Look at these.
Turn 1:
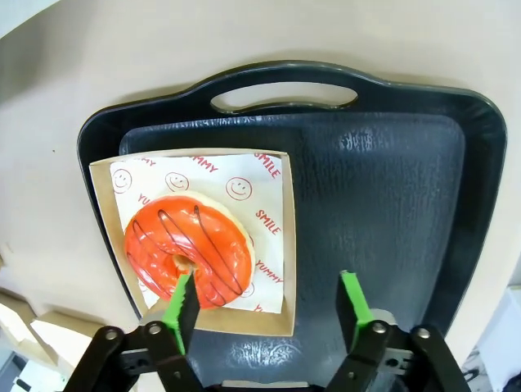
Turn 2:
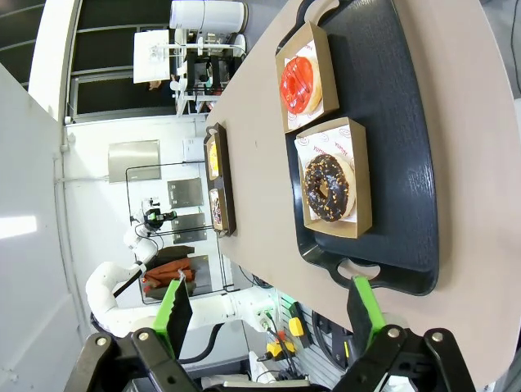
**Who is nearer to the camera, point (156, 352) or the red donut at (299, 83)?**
Of point (156, 352) and the red donut at (299, 83), the shallower in depth is point (156, 352).

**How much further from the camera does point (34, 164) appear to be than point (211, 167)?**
Along the depth axis, point (34, 164) lies beyond point (211, 167) by 152.1 cm.

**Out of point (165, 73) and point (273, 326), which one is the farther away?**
Measured from the camera, the farther of point (165, 73) and point (273, 326) is point (165, 73).

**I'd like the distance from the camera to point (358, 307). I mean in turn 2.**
The range from the camera to point (358, 307) is 10.9 cm.

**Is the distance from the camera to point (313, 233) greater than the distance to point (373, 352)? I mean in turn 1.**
Yes

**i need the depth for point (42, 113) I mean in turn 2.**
Point (42, 113) has a depth from the camera of 277.5 cm.

